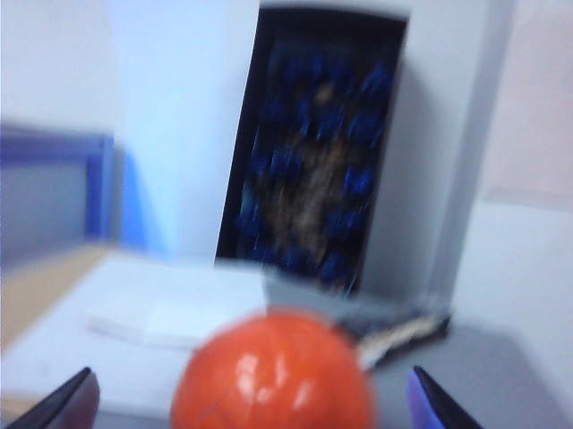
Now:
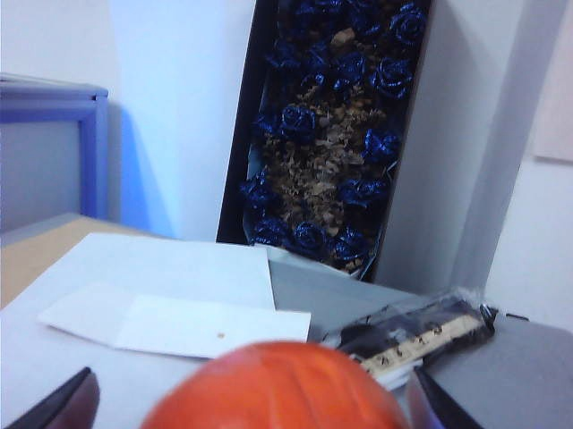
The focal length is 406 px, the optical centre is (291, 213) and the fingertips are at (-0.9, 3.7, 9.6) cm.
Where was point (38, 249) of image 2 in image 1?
[68, 272]
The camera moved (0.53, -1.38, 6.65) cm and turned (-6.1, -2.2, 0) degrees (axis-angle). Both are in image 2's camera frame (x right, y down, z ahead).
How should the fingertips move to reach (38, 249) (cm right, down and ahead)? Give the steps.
Same point in image 1: (68, 272)
Lens distortion: small
With the camera's turn undone = (68, 272) rotated by (6.1, 2.2, 0) degrees = (90, 228)
Shift in x = 90 - 38 = 52 px
Pixels from centre = 90 - 291 = -201 px
Depth = (focal length * move right - pixels from centre * move ahead) / shift = (406 * 0.53 - (-201) * 6.65) / 52 = (215.18 - (-1336.65)) / 52 = 1551.83 / 52 = 29.8 cm
Right of the camera ~ -18.4 cm
Down from the camera ~ 2.7 cm
From the fingertips = (right, down, depth) - fingertips = (-18.4, 2.7, 29.8) - (-0.9, 3.7, 9.6) = (-17.5, -1.0, 20.2) cm
Between the fingers? no
